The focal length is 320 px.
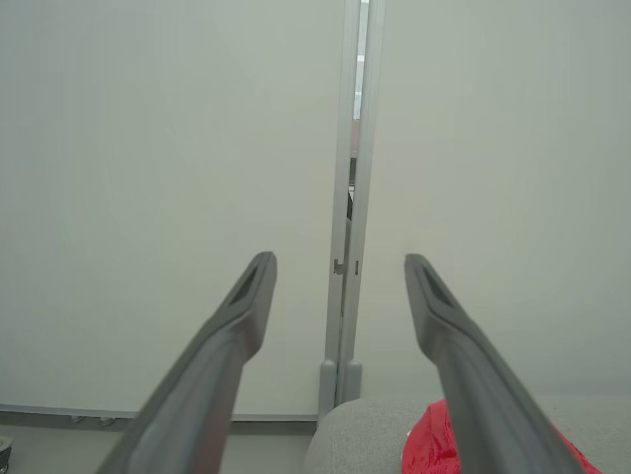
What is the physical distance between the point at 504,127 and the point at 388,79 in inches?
11.44

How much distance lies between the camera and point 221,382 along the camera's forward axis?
0.244 ft

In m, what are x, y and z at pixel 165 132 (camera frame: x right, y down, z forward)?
(-0.325, -0.226, 0.704)

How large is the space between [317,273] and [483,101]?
1.800 ft

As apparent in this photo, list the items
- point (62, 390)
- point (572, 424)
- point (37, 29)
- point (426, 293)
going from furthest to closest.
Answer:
1. point (62, 390)
2. point (37, 29)
3. point (572, 424)
4. point (426, 293)

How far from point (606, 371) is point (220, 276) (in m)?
1.046

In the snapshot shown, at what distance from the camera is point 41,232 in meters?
0.731

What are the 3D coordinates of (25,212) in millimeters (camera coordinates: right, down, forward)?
(-648, -55, 722)

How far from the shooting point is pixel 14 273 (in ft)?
2.442

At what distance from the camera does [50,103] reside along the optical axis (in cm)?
68.4

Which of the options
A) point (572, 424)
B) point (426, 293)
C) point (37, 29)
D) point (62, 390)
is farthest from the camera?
point (62, 390)

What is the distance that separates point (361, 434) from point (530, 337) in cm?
61.3

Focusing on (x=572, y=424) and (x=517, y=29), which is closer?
(x=572, y=424)

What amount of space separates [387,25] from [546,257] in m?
0.664

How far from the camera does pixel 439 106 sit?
712mm

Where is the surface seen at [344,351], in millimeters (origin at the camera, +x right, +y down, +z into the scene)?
(72, 286, 800)

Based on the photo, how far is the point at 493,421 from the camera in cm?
5.6

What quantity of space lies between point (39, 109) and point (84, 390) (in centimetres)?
66.1

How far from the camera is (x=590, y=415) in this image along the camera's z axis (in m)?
0.434

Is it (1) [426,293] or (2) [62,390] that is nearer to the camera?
(1) [426,293]

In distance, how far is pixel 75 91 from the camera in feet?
2.241

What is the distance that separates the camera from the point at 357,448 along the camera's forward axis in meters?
0.407

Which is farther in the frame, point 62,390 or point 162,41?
point 62,390
